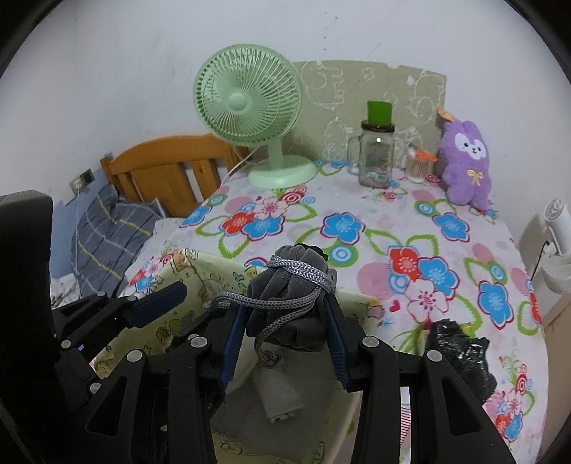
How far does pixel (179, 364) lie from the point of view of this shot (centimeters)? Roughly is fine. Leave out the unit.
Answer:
6
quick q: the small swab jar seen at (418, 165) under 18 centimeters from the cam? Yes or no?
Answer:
No
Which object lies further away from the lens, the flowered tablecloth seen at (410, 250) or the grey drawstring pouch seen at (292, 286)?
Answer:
flowered tablecloth
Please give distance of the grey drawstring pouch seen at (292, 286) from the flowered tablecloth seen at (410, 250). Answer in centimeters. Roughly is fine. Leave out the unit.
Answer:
27
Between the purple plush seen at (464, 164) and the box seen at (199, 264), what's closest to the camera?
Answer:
box
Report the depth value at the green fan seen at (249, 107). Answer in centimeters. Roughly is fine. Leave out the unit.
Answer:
33
